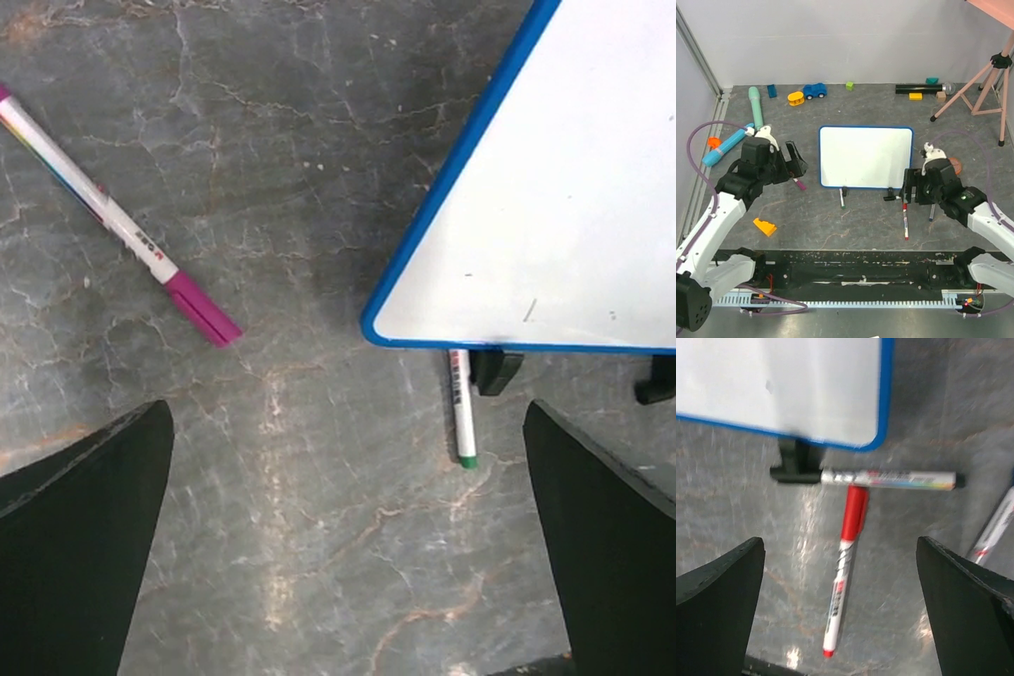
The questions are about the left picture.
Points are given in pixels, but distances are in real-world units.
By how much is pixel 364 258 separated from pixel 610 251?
118 millimetres

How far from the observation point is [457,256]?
0.256 metres

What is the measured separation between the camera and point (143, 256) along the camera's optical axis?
0.863 feet

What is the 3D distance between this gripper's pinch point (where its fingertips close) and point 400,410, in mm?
183

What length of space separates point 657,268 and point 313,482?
203 millimetres

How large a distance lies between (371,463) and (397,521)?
3.8 centimetres

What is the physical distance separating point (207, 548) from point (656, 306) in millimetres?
267

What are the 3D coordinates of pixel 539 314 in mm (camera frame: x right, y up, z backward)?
(102, 12, -306)

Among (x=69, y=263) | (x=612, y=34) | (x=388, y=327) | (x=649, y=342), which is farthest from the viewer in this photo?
(x=649, y=342)

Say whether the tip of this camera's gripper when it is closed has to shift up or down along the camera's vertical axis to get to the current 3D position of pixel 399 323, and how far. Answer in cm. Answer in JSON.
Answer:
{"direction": "up", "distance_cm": 2.6}

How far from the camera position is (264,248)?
11.53 inches

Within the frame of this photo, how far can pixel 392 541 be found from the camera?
1.088ft

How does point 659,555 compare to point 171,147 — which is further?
point 171,147

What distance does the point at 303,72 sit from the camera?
294 millimetres

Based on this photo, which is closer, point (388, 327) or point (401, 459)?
point (388, 327)

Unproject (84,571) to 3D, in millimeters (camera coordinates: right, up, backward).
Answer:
(-41, -38, -100)

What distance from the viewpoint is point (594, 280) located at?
0.294 metres

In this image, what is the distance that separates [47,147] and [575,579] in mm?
241

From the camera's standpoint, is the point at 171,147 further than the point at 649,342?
No

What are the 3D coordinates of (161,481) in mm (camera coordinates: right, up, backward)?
(-40, -33, -141)

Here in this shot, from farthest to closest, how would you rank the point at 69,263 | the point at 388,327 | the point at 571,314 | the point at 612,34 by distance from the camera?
the point at 571,314
the point at 388,327
the point at 69,263
the point at 612,34

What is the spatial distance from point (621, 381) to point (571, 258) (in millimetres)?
153

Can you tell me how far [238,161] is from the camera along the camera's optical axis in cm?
28.5

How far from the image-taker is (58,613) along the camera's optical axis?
9.2 centimetres

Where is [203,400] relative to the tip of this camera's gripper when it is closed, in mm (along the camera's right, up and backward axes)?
(-65, -10, -138)

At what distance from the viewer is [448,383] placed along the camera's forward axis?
33.8cm

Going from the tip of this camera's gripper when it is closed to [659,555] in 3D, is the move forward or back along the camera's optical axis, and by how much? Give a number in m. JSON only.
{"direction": "back", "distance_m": 0.067}
